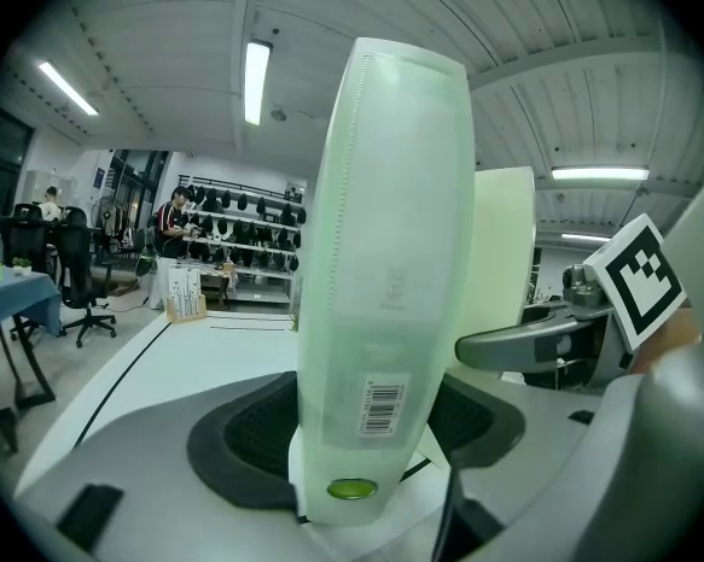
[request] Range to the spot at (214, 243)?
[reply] The camera is 2.4 m from the spot at (214, 243).
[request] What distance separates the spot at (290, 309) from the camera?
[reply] Roughly 3.2 m.
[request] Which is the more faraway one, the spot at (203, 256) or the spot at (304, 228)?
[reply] Probably the spot at (304, 228).
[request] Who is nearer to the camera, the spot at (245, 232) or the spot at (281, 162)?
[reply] Should be the spot at (245, 232).
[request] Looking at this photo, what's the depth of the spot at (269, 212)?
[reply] Roughly 2.8 m.
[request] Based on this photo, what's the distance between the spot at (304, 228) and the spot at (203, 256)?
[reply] Best guess: 1.8 m.
